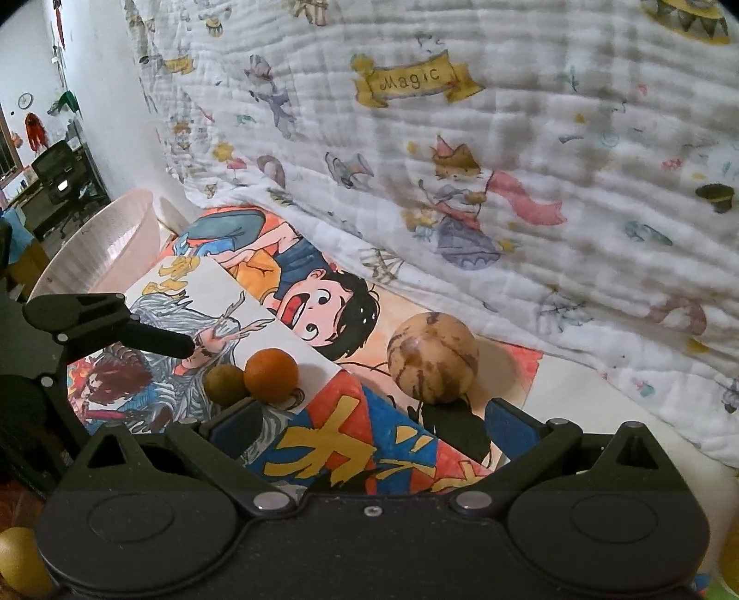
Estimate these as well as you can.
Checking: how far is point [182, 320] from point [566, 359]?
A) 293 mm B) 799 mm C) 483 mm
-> A
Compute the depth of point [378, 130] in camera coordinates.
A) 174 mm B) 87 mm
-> A
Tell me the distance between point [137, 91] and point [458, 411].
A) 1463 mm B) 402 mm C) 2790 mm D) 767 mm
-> D
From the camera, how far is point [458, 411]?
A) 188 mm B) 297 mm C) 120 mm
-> A
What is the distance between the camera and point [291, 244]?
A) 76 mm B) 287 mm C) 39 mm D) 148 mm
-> B
